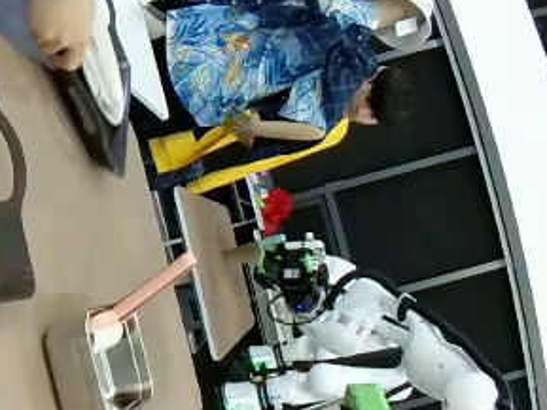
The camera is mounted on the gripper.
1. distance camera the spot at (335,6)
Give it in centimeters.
197 centimetres
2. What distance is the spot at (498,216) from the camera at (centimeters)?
449 centimetres
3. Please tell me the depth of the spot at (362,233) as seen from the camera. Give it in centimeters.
471 centimetres
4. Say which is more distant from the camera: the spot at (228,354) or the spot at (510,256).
the spot at (510,256)
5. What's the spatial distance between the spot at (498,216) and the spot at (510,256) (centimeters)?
27 centimetres
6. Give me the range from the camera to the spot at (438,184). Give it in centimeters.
462 centimetres
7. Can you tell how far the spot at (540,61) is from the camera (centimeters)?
426 centimetres
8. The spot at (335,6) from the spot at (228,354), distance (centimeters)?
121 centimetres
